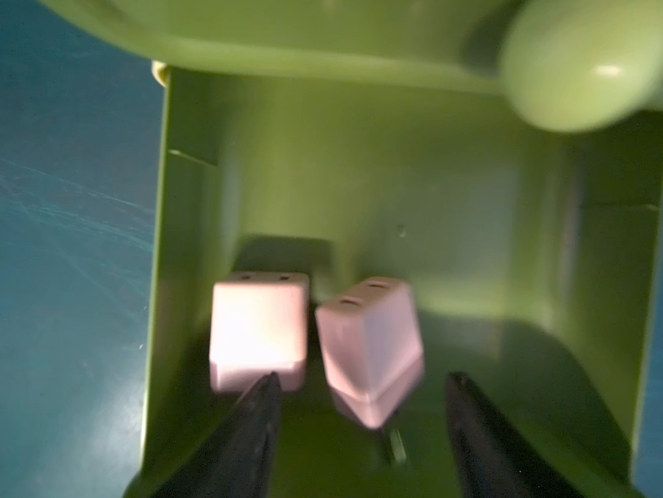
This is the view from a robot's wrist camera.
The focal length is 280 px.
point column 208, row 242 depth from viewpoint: 0.146 meters
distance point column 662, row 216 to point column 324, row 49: 0.146 meters
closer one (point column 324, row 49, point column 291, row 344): Point column 324, row 49
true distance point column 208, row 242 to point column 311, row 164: 0.064 meters
